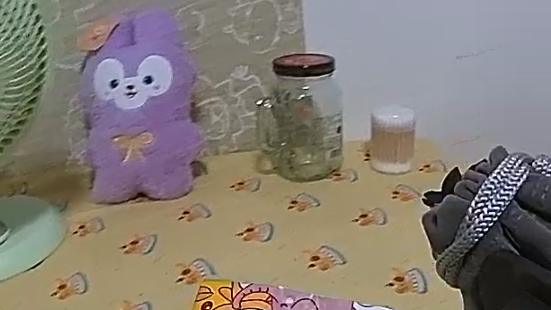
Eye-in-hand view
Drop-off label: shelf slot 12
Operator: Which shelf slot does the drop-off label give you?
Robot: Shelf slot 12
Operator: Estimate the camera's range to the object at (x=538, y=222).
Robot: About 0.129 m.
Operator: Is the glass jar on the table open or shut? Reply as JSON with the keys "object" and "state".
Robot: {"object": "glass jar", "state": "shut"}
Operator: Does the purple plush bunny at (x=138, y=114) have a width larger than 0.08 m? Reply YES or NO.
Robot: YES.
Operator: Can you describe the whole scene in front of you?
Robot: A purple plush bunny, a lidded glass jar and a small clear container stand towards the back of a table with a patterned yellow covering. Part of a pale green fan is on the left, and a dark gripper wrapped with grey cord is on the right. A colourful pink and yellow item pokes in at the bottom edge.
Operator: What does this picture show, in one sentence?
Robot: It shows a tabletop with a patterned yellow cover holding a purple plush bunny, a glass jar, a small container and part of a green fan, with a dark gripper at the right.
